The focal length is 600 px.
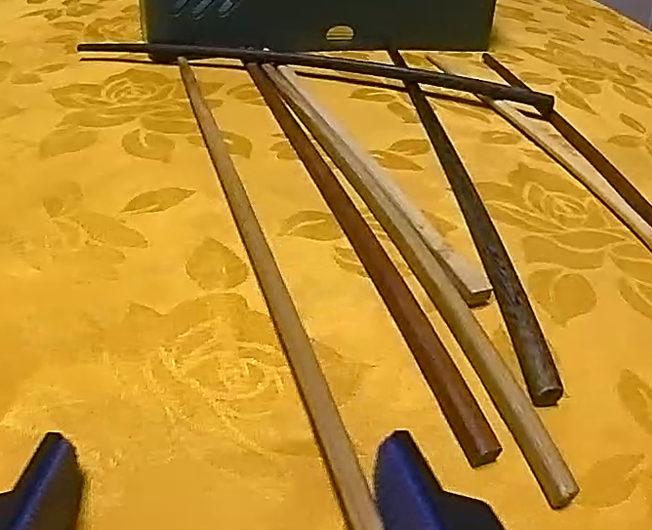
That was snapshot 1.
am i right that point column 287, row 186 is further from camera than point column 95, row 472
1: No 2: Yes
2
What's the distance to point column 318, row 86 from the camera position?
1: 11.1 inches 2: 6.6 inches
1
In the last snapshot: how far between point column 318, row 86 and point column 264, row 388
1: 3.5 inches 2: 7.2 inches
2
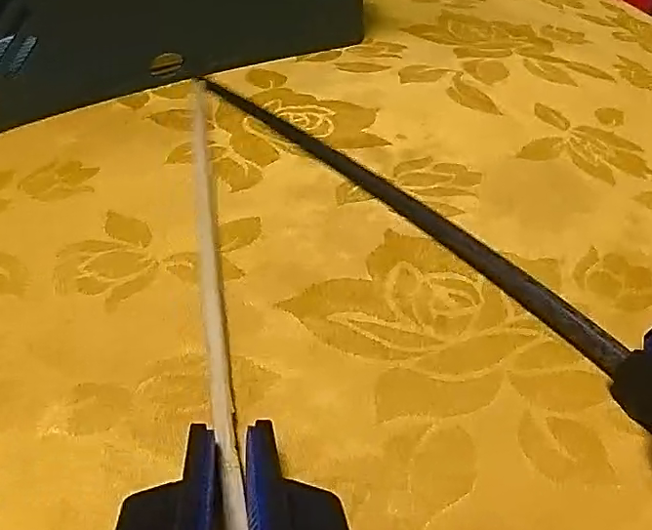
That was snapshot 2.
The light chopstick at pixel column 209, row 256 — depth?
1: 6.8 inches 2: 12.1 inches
1
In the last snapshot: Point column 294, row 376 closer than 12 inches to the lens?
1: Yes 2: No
1
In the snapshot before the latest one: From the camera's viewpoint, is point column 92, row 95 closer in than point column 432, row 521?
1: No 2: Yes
1
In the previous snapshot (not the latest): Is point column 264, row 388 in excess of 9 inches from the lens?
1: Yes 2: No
2
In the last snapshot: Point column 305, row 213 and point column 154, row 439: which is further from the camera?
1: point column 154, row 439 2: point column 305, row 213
2
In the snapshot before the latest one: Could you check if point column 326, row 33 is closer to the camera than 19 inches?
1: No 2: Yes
2
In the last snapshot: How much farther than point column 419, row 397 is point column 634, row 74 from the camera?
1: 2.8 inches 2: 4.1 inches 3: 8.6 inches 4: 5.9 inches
4
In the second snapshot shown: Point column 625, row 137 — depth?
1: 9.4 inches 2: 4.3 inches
1
